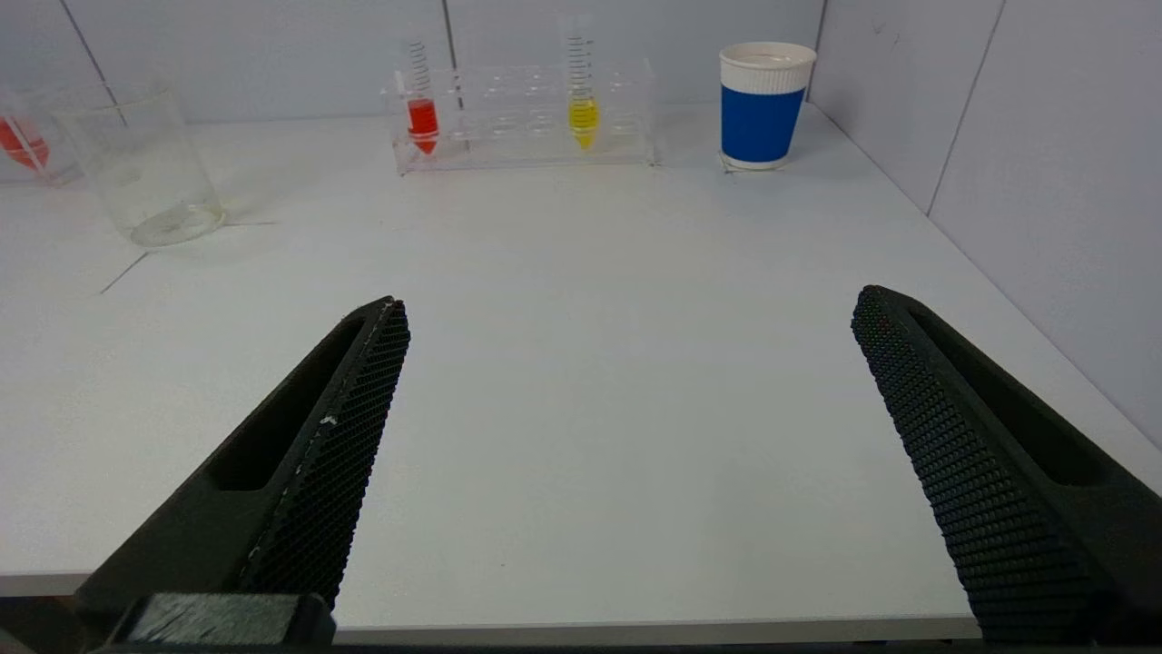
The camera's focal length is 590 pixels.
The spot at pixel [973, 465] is 14.7 cm above the table.
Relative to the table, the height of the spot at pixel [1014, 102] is 9.7 cm.
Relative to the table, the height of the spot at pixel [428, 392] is 0.0 cm.
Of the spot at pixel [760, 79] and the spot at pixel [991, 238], the spot at pixel [991, 238] is lower.
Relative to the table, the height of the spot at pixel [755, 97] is 6.6 cm.
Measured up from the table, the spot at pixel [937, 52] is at 10.2 cm.
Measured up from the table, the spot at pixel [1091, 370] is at 0.0 cm.
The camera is 21.6 cm above the table.
